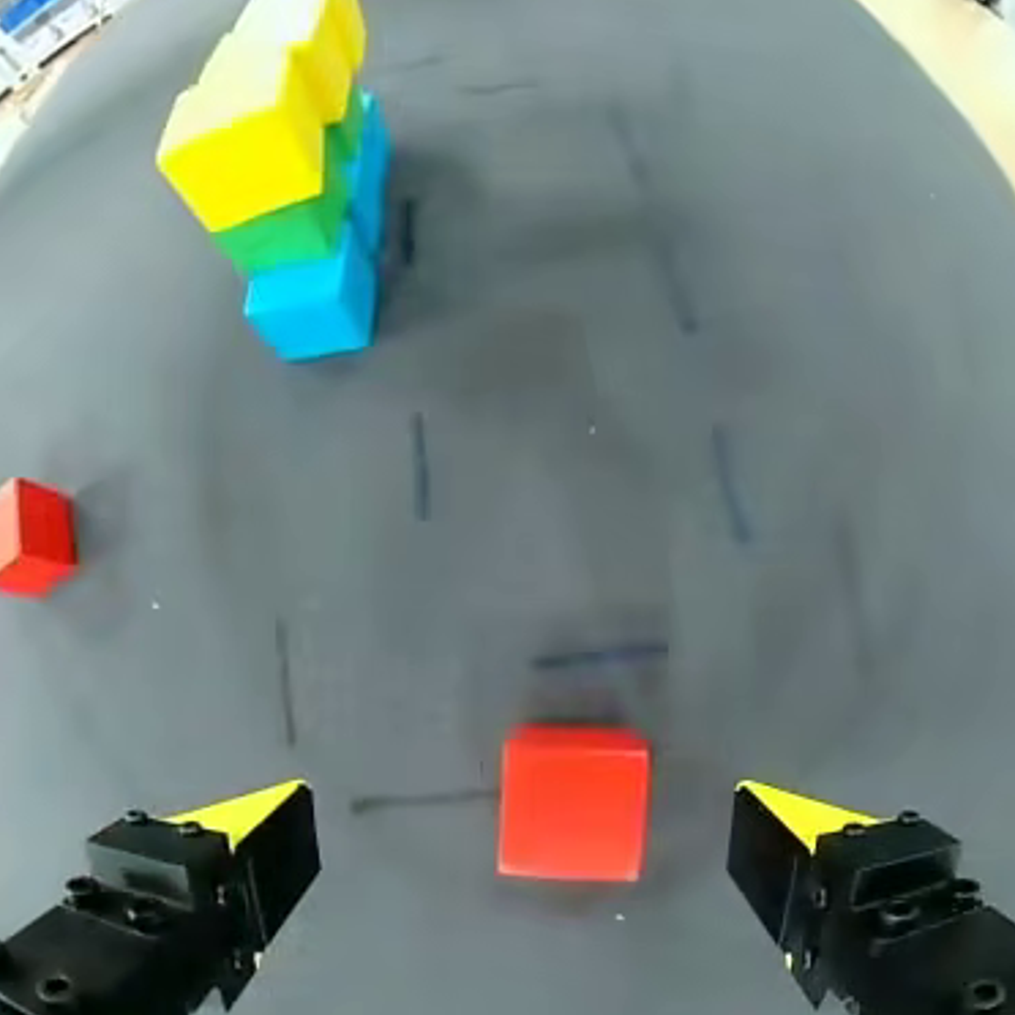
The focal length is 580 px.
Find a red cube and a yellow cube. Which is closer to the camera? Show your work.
Red cube: pixel (571, 825), depth ~ 11.3 cm
Yellow cube: pixel (238, 151), depth ~ 8.1 cm
Compare the depths: 8.1 < 11.3
Answer: yellow cube
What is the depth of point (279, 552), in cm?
15.5
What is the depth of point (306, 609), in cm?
15.2
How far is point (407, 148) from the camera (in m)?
0.17
